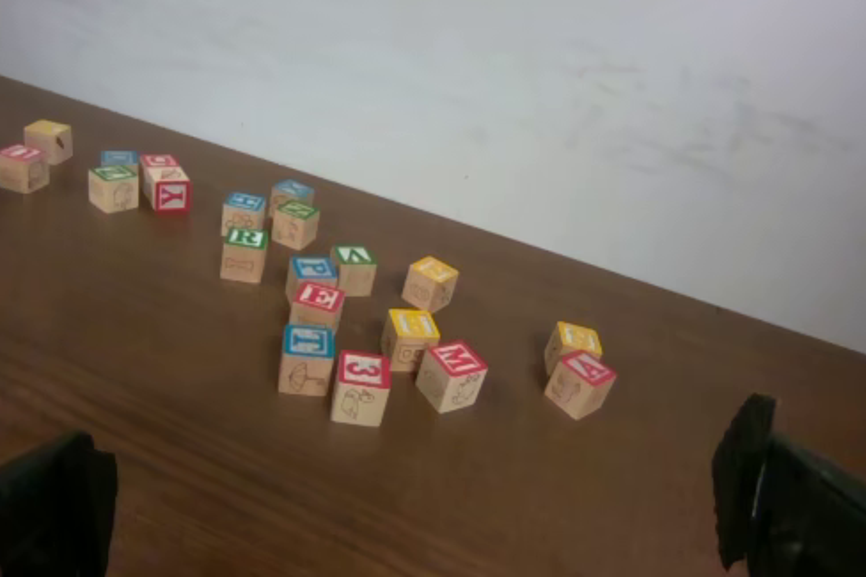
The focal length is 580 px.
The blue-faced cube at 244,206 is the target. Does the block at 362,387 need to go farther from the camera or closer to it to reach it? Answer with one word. Farther
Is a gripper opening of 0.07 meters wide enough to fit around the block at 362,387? Yes
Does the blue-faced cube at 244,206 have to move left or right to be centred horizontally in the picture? Right
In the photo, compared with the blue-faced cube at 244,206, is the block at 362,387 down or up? Down
